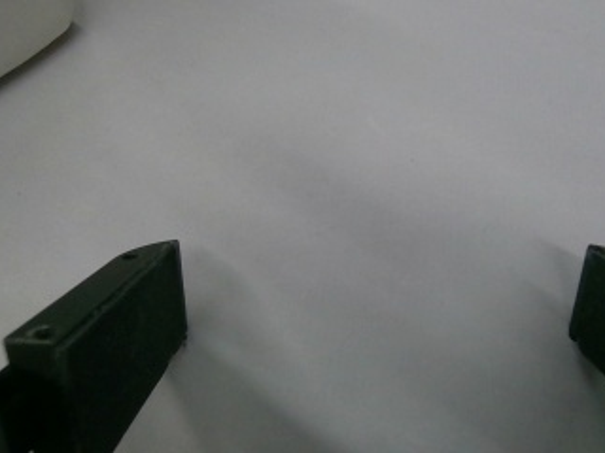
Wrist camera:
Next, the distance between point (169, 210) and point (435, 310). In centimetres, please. 7.5cm.
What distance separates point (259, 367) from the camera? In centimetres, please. 9.6cm.
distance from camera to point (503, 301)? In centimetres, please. 9.8cm.
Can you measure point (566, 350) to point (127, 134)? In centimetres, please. 12.8cm.
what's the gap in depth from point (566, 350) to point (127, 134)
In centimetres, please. 4.7cm.
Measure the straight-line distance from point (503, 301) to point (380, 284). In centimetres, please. 3.1cm.
